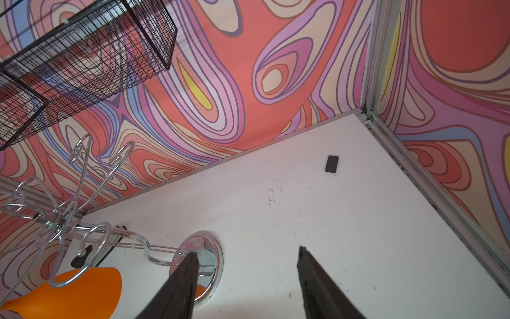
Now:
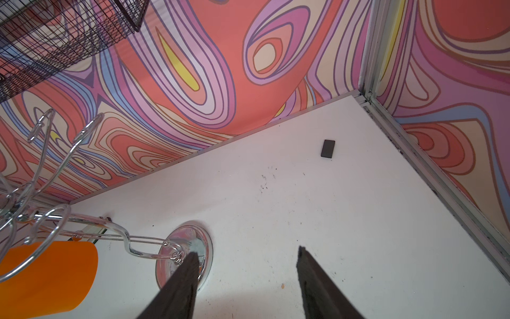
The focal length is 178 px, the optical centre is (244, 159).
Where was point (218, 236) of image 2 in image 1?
[228, 246]
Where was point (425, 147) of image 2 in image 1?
[425, 163]
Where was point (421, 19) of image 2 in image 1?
[414, 50]
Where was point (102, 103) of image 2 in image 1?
[125, 121]
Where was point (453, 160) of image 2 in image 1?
[451, 176]
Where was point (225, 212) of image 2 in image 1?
[234, 223]
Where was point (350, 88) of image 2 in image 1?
[352, 106]
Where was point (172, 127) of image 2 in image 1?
[186, 143]
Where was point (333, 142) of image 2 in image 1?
[337, 158]
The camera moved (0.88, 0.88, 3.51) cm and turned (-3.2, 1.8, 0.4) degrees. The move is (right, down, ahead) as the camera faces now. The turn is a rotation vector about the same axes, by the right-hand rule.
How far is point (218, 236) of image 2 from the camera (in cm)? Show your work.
Match in image 1: (228, 246)
Lens distortion: small, but non-square pixels can throw off triangulation
Depth: about 43.2 cm
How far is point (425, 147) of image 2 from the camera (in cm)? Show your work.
Match in image 1: (425, 163)
Lens distortion: small
Without the rotation = (425, 163) rotated by (3.2, -1.8, -0.4) degrees = (414, 152)
Shift in x = 414 - 425 = -11 px
Pixels from centre = 414 - 244 = 170 px
Depth = (focal length * move right - pixels from centre * move ahead) / shift = (178 * 0.88 - 170 * 3.51) / (-11) = (156.64 - 596.7) / (-11) = -440.06 / (-11) = 40.0 cm
